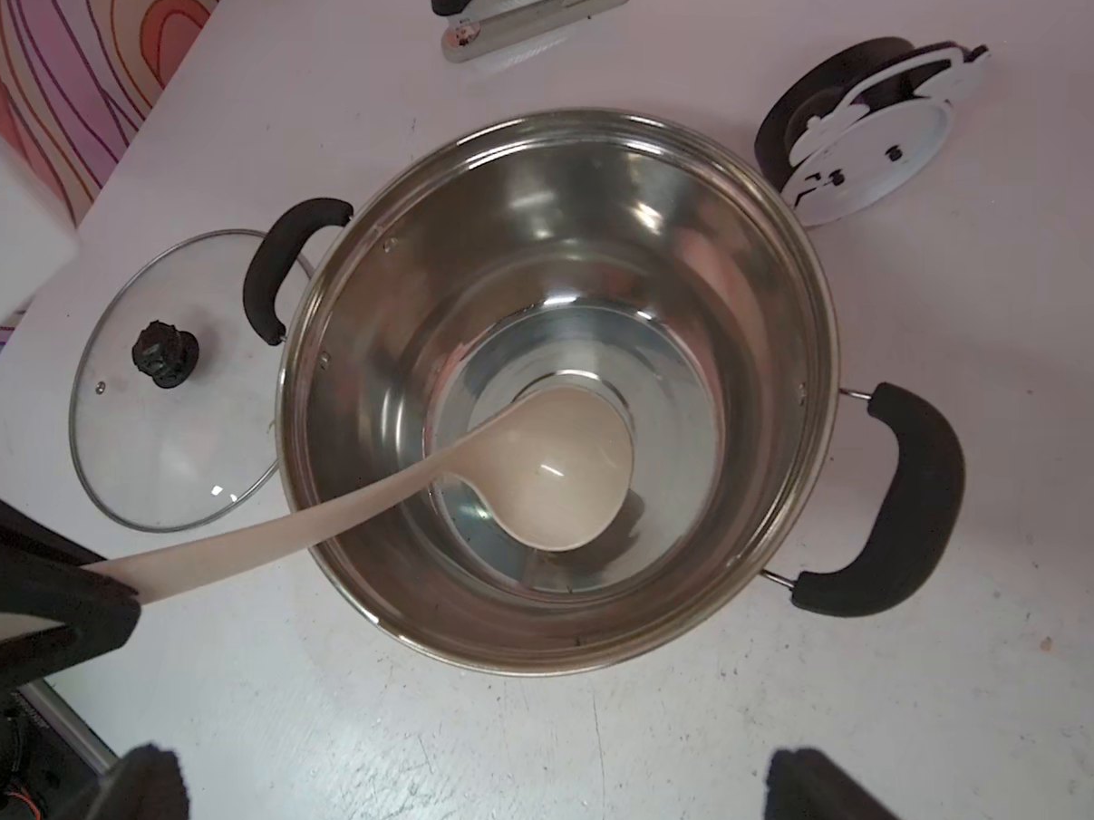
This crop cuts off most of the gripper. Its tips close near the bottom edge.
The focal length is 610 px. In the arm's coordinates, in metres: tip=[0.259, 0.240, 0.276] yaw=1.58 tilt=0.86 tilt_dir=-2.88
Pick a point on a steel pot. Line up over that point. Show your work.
Steel pot: at (584, 252)
Spot straight below the gripper: (621, 716)
Offset right in the picture ≈ -0.002 m
Offset up in the picture ≈ 0.247 m
Picture right, in the arm's axes = (cos(yaw), sin(yaw)) = (cos(1.58), sin(1.58)) = (-0.009, 1.000)
Picture up, in the arm's axes = (-sin(yaw), cos(yaw)) = (-1.000, -0.009)
Move = offset right * picture right + offset up * picture up = -0.002 * (-0.009, 1.000) + 0.247 * (-1.000, -0.009) = (-0.247, -0.004) m
Target = tip + move = (0.259, 0.240) + (-0.247, -0.004) = (0.012, 0.236) m
Length of the move = sqrt((-0.247)^2 + (-0.004)^2) = 0.247 m
Lined up before the move (within 0.02 m)? 0.247 >= 0.02, so no
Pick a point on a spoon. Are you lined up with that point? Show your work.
Spoon: at (547, 459)
Spot straight below the gripper: (621, 716)
Offset right in the picture ≈ -0.026 m
Offset up in the picture ≈ 0.120 m
Picture right, in the arm's axes = (cos(yaw), sin(yaw)) = (cos(1.58), sin(1.58)) = (-0.009, 1.000)
Picture up, in the arm's axes = (-sin(yaw), cos(yaw)) = (-1.000, -0.009)
Move = offset right * picture right + offset up * picture up = -0.026 * (-0.009, 1.000) + 0.120 * (-1.000, -0.009) = (-0.120, -0.027) m
Target = tip + move = (0.259, 0.240) + (-0.120, -0.027) = (0.139, 0.213) m
Length of the move = sqrt((-0.120)^2 + (-0.027)^2) = 0.123 m
Lined up (within 0.02 m)? 0.123 >= 0.02, so no
